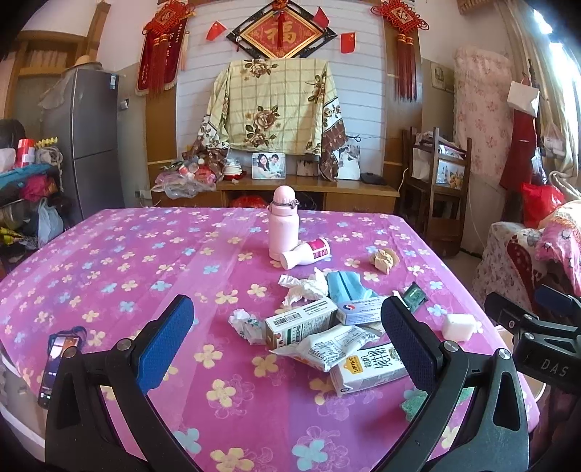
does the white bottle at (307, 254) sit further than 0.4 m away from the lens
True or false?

True.

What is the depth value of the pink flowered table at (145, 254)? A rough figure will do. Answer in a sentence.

It's 0.5 m away.

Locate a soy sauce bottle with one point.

I can't see the soy sauce bottle here.

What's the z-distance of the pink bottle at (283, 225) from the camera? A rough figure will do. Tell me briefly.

Roughly 0.5 m from the viewpoint.

